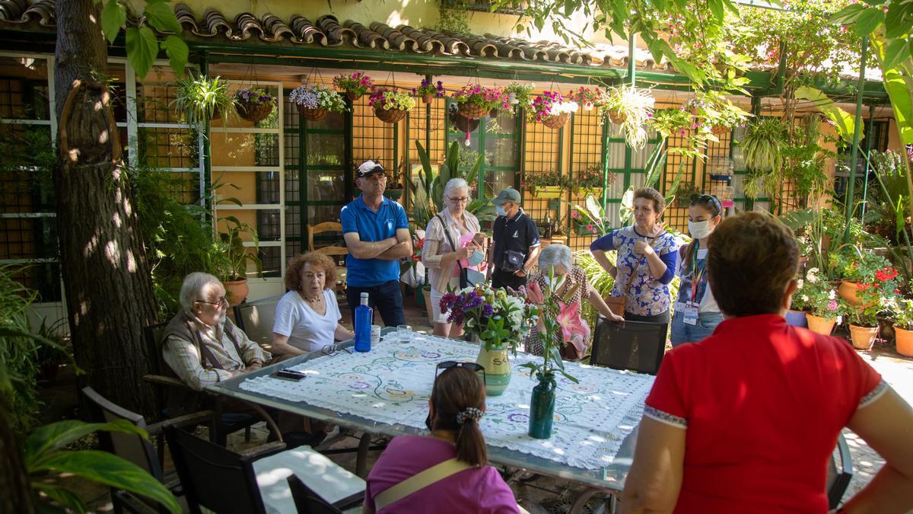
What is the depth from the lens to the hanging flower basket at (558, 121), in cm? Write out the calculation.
Opposite edges: (541, 121), (569, 117)
Actual size across the line of sight ≈ 33.4 cm
Size in the image = sqrt((569 - 541)^2 + (121 - 117)^2) = 28 px
Focal length ≈ 710 px
Distance from the camera = focal length * actual size / size in the image = 710 * 33.4 / 28 = 846.9 cm
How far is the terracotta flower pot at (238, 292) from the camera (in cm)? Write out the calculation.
Opposite edges: (236, 280), (236, 305)
Actual size across the line of sight ≈ 25.9 cm
Size in the image = 305 - 280 = 25 px
Distance from the camera = focal length * actual size / size in the image = 710 * 25.9 / 25 = 735.6 cm
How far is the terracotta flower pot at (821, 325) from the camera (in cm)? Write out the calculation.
Opposite edges: (805, 316), (837, 320)
Actual size across the line of sight ≈ 34.8 cm
Size in the image = sqrt((837 - 805)^2 + (320 - 316)^2) = 32 px
Distance from the camera = focal length * actual size / size in the image = 710 * 34.8 / 32 = 772.1 cm
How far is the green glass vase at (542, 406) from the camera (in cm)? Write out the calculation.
Opposite edges: (547, 373), (540, 439)
Actual size across the line of sight ≈ 27.6 cm
Size in the image = sqrt((547 - 540)^2 + (439 - 373)^2) = 66 px
Distance from the camera = focal length * actual size / size in the image = 710 * 27.6 / 66 = 296.9 cm
